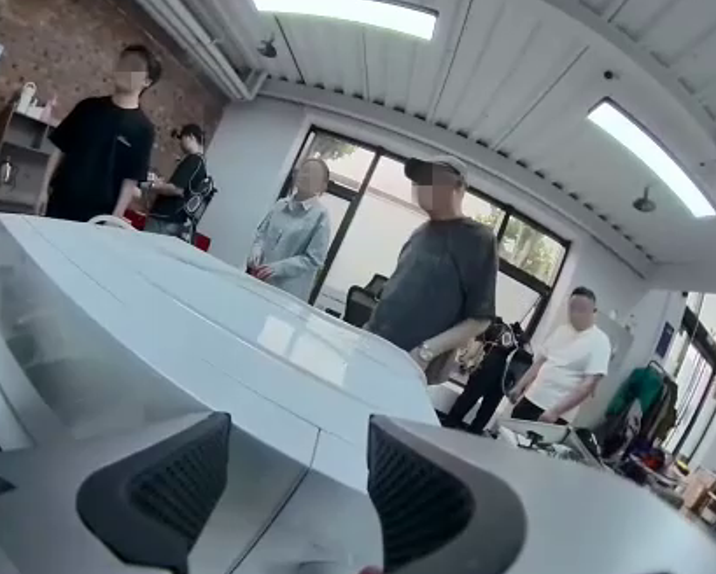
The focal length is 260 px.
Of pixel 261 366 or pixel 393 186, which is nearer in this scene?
pixel 261 366

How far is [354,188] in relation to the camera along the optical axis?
10.290 feet

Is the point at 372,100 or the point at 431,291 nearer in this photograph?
the point at 431,291

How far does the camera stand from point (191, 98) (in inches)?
87.65

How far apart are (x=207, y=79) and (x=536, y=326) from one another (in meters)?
4.967

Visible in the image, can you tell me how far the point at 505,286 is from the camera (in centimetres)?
316.7

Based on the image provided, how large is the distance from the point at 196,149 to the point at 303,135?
5.005 feet

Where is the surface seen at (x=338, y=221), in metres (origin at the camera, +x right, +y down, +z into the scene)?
(-0.220, -0.800, 3.174)

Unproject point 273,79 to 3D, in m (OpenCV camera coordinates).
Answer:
(-0.938, -2.638, 2.714)

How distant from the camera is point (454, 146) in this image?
8.898ft

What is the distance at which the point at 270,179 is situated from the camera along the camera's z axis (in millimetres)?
2963

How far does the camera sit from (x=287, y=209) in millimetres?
1441

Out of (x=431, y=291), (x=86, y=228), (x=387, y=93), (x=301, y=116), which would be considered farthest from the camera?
(x=301, y=116)

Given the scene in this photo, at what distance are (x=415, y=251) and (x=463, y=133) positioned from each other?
2.358 m

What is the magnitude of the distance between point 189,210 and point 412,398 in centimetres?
228.3

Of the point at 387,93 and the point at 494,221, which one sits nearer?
the point at 387,93

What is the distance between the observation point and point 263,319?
0.263m

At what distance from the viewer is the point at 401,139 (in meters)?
2.853

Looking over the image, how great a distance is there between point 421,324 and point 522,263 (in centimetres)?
281.7

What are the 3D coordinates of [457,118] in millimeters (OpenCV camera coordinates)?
(1059, -1668, 2409)

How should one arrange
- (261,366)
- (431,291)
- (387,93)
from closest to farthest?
(261,366) < (431,291) < (387,93)

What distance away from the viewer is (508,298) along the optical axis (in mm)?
3178

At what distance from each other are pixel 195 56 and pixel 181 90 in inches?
15.51
